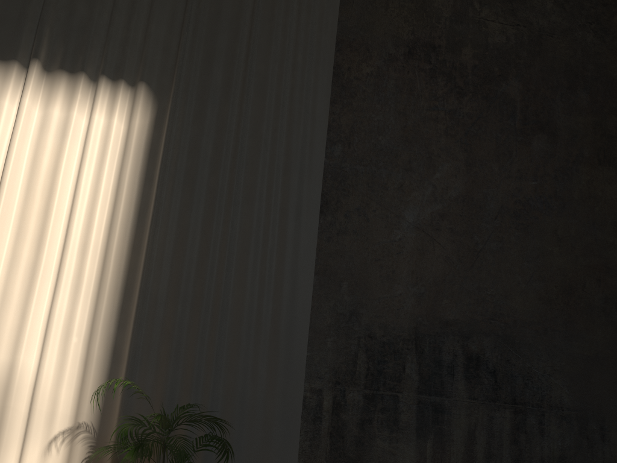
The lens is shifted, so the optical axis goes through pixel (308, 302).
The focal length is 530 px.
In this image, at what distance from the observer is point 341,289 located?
5390mm

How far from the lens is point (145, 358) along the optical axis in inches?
189

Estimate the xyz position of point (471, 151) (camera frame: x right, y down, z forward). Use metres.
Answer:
(1.84, -1.71, 5.97)

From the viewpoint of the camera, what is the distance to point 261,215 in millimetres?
5260

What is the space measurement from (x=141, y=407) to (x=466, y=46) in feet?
17.8

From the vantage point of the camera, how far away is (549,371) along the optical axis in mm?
5534

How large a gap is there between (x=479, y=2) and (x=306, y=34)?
231cm

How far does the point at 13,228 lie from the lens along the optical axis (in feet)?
16.1

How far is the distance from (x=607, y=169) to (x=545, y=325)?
2.12 m

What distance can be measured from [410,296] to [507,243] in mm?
1301

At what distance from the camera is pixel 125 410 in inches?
182

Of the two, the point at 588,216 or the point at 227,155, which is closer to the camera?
the point at 227,155

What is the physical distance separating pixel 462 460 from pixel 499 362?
1075 mm

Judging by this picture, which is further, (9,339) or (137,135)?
(137,135)

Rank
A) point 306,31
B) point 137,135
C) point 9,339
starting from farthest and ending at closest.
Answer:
1. point 306,31
2. point 137,135
3. point 9,339

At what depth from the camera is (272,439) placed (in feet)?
15.8

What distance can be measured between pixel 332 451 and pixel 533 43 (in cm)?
539

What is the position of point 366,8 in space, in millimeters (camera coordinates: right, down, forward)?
(678, -3430, 6173)

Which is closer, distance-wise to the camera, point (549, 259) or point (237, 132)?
point (237, 132)

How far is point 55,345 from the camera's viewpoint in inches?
185

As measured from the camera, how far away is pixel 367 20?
6.14 metres

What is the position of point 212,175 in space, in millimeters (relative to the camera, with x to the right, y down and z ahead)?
(-958, -1276, 5280)

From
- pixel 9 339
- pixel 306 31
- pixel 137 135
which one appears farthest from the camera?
pixel 306 31
